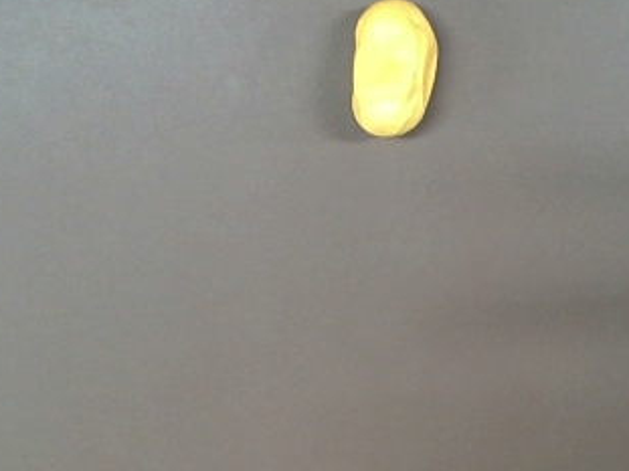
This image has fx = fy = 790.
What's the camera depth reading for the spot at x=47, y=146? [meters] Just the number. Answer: 0.626
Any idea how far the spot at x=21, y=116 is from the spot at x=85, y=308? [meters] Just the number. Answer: 0.156
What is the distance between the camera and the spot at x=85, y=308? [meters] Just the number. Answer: 0.647
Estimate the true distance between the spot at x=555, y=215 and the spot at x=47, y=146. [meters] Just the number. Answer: 0.395
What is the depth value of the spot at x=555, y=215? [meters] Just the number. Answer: 0.602
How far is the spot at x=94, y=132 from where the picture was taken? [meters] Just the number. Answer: 0.621
